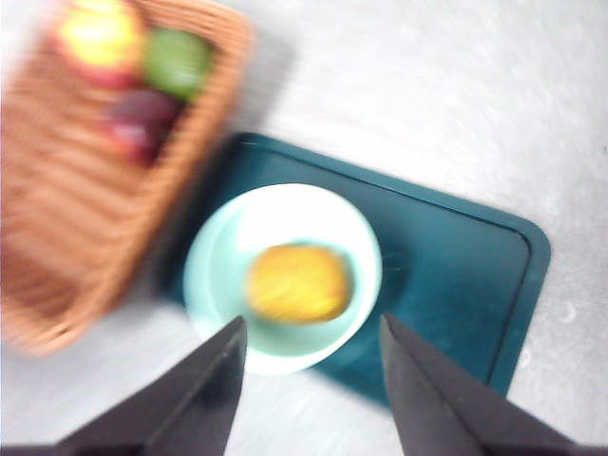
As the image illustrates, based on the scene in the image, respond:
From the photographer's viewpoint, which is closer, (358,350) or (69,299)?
(358,350)

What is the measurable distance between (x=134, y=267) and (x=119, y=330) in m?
0.06

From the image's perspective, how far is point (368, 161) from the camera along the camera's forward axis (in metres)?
0.35

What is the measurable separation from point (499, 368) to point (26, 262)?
0.38 metres

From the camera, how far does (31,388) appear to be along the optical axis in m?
0.34

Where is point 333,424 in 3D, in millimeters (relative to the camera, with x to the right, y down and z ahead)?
(15, 136, 296)

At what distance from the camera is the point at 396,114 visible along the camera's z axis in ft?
1.18

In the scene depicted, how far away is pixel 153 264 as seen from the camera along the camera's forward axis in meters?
0.36

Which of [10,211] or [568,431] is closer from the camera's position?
[568,431]

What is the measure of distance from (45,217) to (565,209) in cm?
42.6

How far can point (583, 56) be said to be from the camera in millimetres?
343

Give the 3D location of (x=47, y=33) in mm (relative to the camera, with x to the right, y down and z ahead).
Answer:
(-228, -167, 371)

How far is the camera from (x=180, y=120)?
340 millimetres

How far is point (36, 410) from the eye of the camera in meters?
0.34

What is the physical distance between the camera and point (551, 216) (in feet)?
1.02

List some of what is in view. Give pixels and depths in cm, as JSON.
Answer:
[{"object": "golden oval fruit", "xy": [178, 65], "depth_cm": 33.7}]

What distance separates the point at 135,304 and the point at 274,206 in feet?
0.48

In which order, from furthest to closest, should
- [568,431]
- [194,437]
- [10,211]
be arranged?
1. [10,211]
2. [568,431]
3. [194,437]
